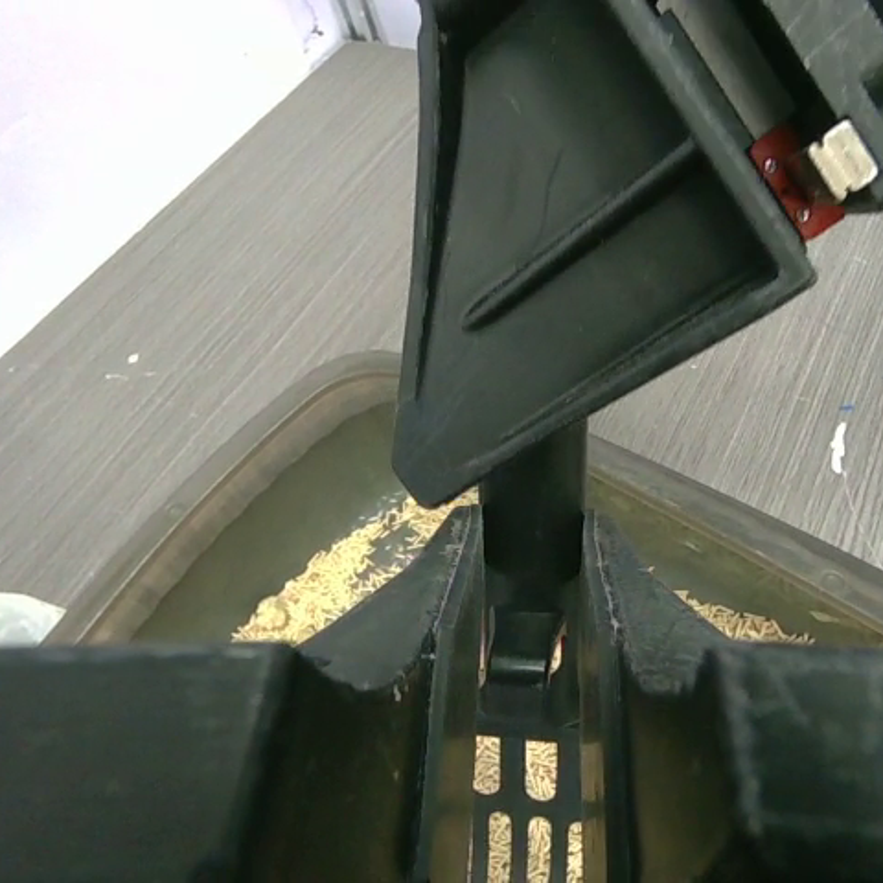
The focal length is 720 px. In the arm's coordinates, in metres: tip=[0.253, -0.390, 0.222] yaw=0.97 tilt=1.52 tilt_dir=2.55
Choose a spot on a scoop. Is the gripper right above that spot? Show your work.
Scoop: pixel (530, 497)
Spot straight below the gripper: (525, 527)
Offset right in the image: about 0.004 m
Offset up in the image: about -0.004 m
Image right, in the arm's axes = (cos(yaw), sin(yaw)) = (cos(0.97), sin(0.97)) = (0.565, 0.825)
Image up, in the arm's axes = (-sin(yaw), cos(yaw)) = (-0.825, 0.565)
Move = offset right * image right + offset up * image up = 0.004 * (0.565, 0.825) + (-0.004) * (-0.825, 0.565) = (0.006, 0.001) m
Target = tip + move = (0.253, -0.390) + (0.006, 0.001) = (0.259, -0.389) m
Distance to move = sqrt(0.006^2 + 0.001^2) = 0.006 m
Lined up (within 0.02 m)? 0.006 < 0.02, so yes
